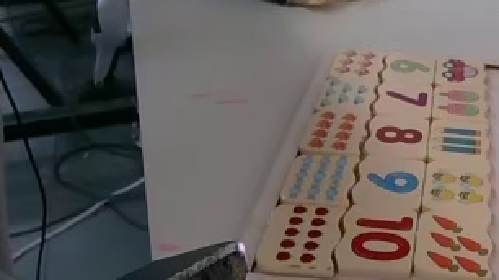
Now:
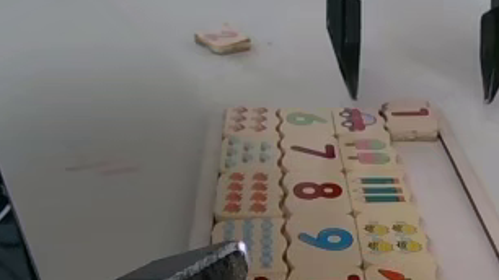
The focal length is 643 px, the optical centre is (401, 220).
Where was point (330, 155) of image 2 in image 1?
[421, 103]
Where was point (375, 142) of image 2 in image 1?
[470, 94]
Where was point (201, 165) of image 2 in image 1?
[302, 102]
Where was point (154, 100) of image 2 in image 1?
[277, 39]
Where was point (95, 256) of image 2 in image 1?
[191, 173]
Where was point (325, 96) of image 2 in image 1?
[437, 46]
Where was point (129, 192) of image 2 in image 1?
[234, 121]
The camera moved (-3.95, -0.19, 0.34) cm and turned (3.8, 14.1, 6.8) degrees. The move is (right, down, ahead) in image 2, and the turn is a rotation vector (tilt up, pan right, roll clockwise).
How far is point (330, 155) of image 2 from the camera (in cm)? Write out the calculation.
Match in image 1: (421, 103)
Lens distortion: small
With the camera's turn undone = (421, 103) rotated by (-3.8, -14.1, -6.8) degrees = (250, 152)
Disparity in x = 250 − 330 = -80 px
Pixels from centre = 250 − 401 = -151 px
Depth = (focal length × move right − pixels from centre × move ahead) / disparity = (643 × (-3.95) − (-151) × 0.34) / (-80) = (-2539.85 − (-51.34)) / (-80) = -2488.51 / (-80) = 31.1 cm
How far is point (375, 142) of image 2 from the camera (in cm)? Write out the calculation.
Match in image 1: (470, 94)
Lens distortion: small
With the camera's turn undone = (470, 94) rotated by (-3.8, -14.1, -6.8) degrees = (298, 139)
Disparity in x = 298 − 375 = -77 px
Pixels from centre = 298 − 401 = -103 px
Depth = (focal length × move right − pixels from centre × move ahead) / disparity = (643 × (-3.95) − (-103) × 0.34) / (-77) = (-2539.85 − (-35.02)) / (-77) = -2504.83 / (-77) = 32.5 cm
